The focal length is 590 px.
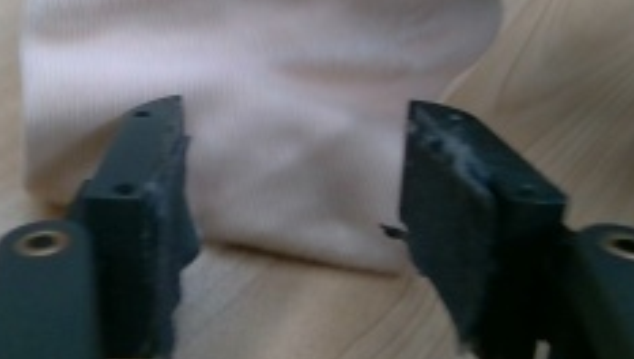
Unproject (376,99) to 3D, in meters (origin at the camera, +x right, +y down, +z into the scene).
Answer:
(0.013, -0.019, 0.138)

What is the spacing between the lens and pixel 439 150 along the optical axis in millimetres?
94

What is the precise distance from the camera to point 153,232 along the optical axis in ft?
0.235

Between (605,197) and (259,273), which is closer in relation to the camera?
(259,273)

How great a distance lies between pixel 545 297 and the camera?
8.2 centimetres

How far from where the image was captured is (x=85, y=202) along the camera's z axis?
6.9cm

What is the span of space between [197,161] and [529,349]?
0.231 ft

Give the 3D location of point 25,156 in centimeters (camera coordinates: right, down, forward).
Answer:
(-6.0, -0.5, 11.4)

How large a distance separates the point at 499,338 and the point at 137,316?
0.157 ft

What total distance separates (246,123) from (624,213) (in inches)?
4.38

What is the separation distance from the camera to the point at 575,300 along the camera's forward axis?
0.074 metres

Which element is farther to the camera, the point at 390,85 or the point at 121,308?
the point at 390,85

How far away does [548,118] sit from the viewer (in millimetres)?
184

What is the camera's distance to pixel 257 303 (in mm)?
128

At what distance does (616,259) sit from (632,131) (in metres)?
0.135

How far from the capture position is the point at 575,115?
18.9cm

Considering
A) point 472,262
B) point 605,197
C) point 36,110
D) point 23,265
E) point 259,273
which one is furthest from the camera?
point 605,197

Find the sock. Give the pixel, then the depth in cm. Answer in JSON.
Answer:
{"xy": [259, 44], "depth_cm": 12.7}
